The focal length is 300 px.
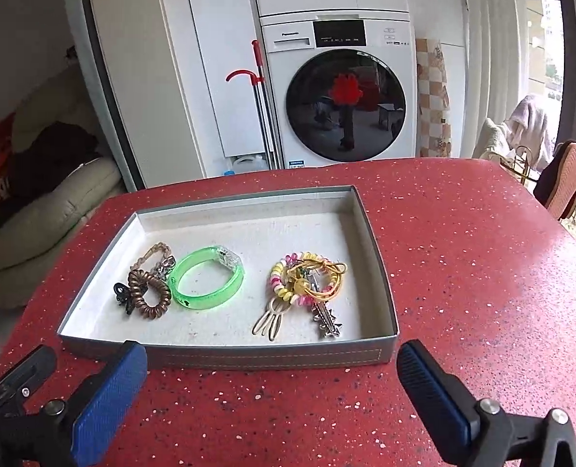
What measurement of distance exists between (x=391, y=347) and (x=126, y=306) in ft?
0.786

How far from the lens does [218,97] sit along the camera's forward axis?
115.6 centimetres

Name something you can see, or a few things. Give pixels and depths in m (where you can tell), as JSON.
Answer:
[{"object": "red table", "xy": [496, 292], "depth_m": 0.231}, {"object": "chair", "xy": [564, 181]}, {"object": "shallow grey tray", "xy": [269, 356], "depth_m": 0.189}, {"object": "green translucent bangle", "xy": [209, 277]}, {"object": "black clip", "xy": [123, 295], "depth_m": 0.259}]

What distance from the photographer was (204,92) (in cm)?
111.3

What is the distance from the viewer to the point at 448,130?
1179mm

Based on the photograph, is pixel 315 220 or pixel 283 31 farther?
pixel 283 31

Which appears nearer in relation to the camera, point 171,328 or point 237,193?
point 171,328

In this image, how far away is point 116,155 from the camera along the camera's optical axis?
100.8 cm

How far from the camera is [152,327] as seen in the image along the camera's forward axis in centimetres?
24.4

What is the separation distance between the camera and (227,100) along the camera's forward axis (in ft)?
3.821

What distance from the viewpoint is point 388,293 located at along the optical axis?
20.8 cm

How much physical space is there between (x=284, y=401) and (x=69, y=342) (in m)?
0.201

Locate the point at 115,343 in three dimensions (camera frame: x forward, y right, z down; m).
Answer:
(0.192, -0.134, 0.084)

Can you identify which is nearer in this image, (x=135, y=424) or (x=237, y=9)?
(x=135, y=424)

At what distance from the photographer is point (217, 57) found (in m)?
1.046

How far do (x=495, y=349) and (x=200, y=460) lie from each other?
0.238 meters

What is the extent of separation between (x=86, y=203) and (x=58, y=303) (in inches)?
26.35

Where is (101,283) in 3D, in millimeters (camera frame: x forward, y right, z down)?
(282, -208, 53)
